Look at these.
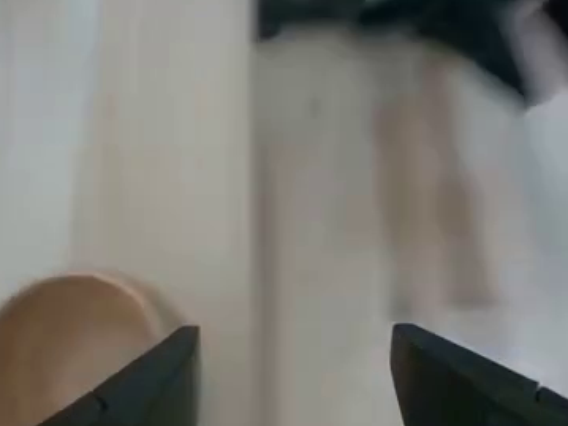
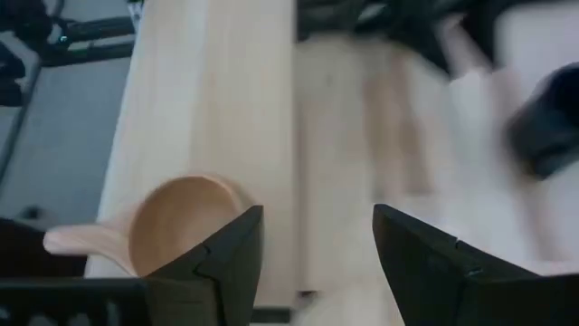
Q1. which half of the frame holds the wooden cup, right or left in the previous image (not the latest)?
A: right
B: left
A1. B: left

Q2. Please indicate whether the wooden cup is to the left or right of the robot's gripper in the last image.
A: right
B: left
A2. B: left

